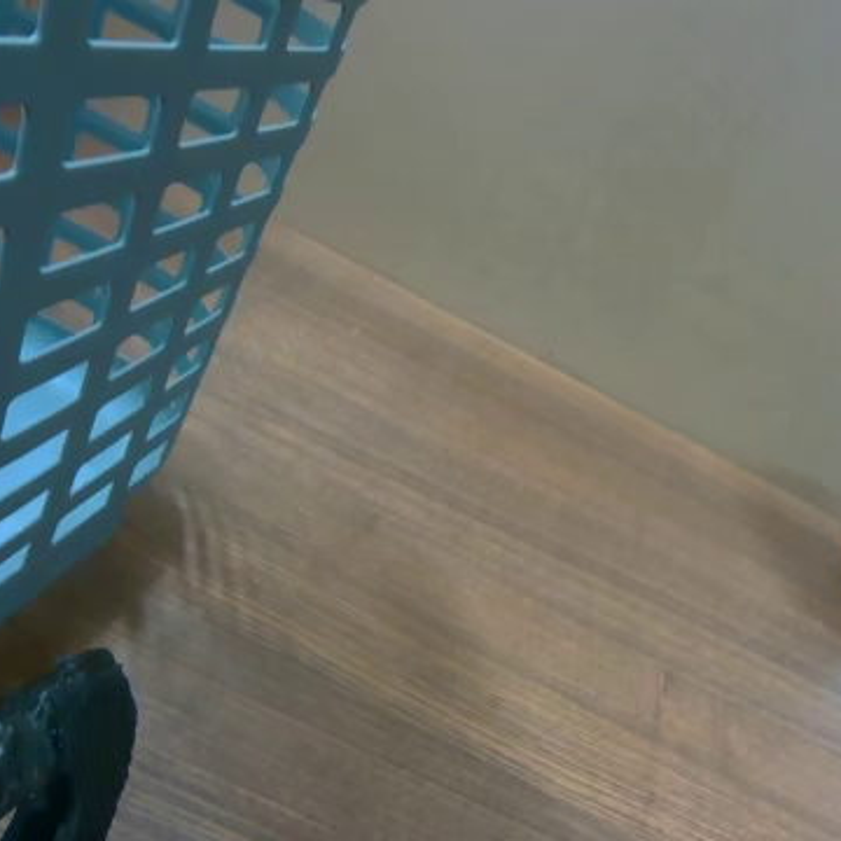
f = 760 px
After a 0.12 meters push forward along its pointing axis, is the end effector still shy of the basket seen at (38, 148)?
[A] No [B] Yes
[A]
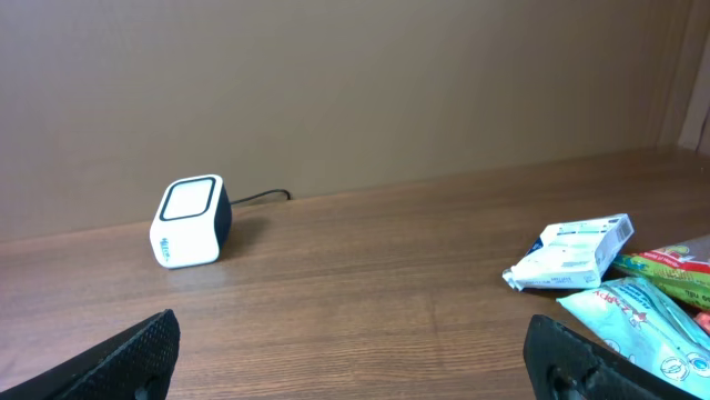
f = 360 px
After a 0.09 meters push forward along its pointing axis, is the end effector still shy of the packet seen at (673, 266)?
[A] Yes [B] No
[A]
